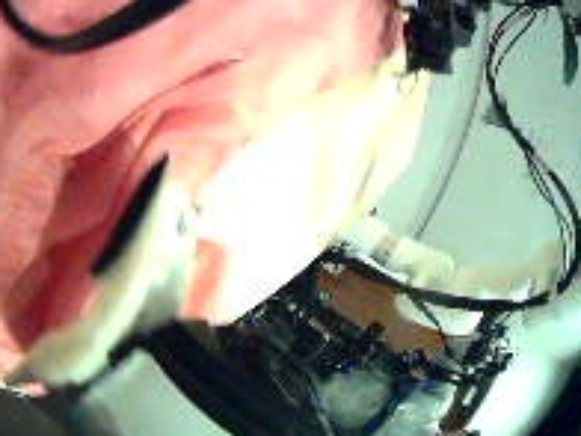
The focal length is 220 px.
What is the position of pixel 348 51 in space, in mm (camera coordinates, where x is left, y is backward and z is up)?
(-71, -198, 172)

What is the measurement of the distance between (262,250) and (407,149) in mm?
567

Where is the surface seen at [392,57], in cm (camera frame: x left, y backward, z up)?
(-18.7, -30.0, 24.9)

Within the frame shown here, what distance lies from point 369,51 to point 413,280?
1.603 ft

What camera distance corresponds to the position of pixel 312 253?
47.6cm

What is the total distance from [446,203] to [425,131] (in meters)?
0.447

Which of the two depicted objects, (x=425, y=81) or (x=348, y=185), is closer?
(x=348, y=185)

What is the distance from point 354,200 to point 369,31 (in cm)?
33.3

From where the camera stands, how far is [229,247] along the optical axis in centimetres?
26.5

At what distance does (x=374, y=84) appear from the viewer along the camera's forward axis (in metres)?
0.299

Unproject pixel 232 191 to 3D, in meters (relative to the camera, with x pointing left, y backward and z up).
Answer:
(0.055, -0.213, 0.024)

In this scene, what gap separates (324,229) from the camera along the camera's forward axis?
0.447 metres

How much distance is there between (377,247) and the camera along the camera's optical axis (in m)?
0.564

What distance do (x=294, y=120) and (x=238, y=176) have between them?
0.270 ft

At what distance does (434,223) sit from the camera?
1362mm

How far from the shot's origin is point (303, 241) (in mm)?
408

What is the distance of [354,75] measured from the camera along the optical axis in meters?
0.244

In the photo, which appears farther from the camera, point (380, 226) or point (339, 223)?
point (380, 226)

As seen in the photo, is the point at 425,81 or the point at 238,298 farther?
the point at 425,81

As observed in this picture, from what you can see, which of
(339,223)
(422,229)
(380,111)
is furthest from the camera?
(422,229)

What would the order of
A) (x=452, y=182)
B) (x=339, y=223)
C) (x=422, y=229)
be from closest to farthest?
(x=339, y=223)
(x=452, y=182)
(x=422, y=229)

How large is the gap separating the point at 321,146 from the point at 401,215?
4.669 feet

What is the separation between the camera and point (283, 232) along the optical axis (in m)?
0.333
